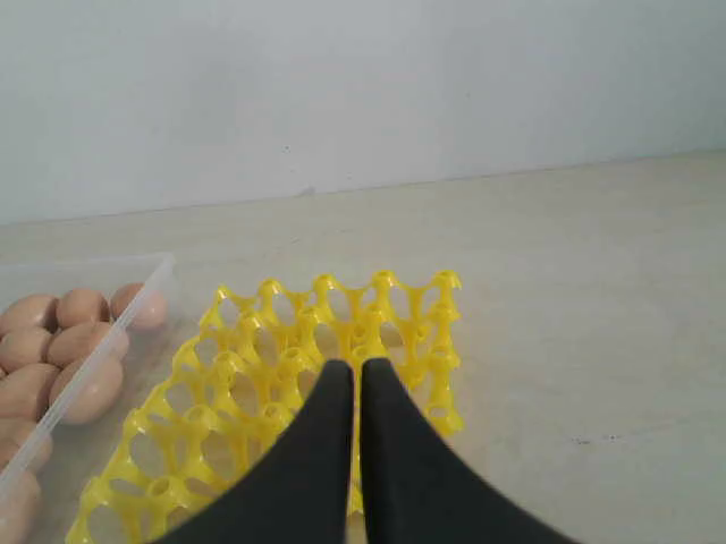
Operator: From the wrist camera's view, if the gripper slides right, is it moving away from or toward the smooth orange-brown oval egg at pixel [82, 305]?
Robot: away from
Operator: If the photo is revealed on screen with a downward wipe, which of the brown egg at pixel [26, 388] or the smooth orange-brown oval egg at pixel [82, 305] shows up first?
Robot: the smooth orange-brown oval egg
